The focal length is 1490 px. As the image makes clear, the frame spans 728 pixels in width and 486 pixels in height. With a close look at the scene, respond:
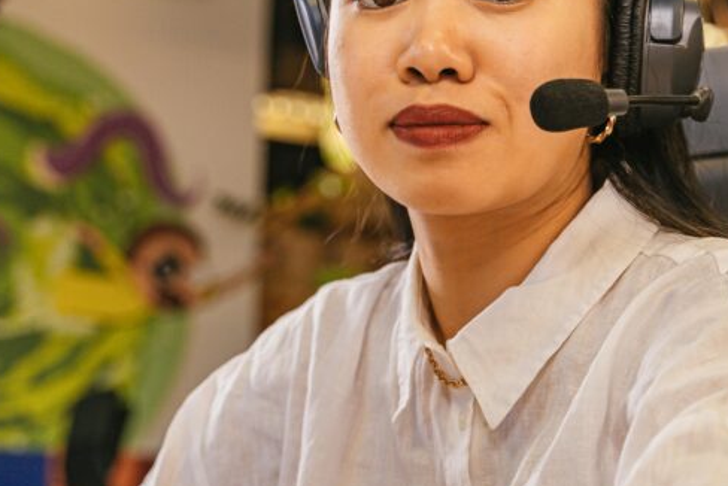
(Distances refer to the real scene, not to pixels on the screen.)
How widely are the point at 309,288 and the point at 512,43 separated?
15.7ft

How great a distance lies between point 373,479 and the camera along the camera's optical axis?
1.01m

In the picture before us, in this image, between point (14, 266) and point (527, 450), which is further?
point (14, 266)

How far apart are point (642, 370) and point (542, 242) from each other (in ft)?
0.60

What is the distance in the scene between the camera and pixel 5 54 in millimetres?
5489

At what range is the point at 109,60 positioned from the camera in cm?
568

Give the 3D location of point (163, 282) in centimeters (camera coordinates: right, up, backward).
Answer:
(-75, -15, -568)

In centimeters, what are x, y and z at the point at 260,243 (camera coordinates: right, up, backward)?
(-40, 0, -580)

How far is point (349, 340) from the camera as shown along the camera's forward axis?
42.7 inches

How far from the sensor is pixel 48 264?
18.1ft

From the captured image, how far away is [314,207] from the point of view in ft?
16.7

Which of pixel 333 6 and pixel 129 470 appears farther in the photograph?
pixel 129 470

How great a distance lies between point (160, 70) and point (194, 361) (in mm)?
1126

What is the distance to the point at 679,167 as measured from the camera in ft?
3.34

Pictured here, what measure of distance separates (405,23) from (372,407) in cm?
28

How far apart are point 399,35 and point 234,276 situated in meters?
4.64

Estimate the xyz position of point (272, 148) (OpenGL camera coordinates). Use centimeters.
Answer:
(-38, 39, -623)

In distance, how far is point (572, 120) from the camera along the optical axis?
2.81ft

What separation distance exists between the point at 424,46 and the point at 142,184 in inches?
193

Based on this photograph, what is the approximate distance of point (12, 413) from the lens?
543cm

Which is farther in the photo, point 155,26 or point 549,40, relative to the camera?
point 155,26
